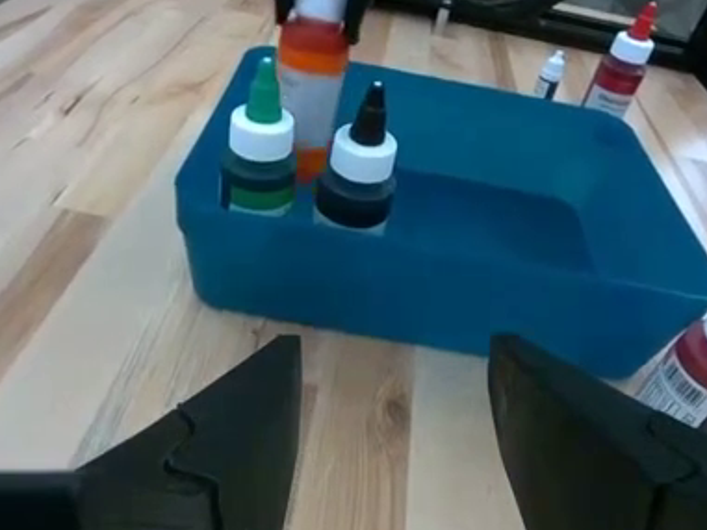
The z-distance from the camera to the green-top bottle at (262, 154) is 252 mm.
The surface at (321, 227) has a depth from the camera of 256 mm.
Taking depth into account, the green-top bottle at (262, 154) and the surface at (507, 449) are 185 mm apart.
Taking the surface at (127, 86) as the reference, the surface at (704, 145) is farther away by 105 mm.
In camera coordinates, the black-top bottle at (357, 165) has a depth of 249 mm.
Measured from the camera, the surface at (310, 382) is 279 mm away.
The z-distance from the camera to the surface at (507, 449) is 95 mm.
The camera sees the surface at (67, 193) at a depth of 349 mm.
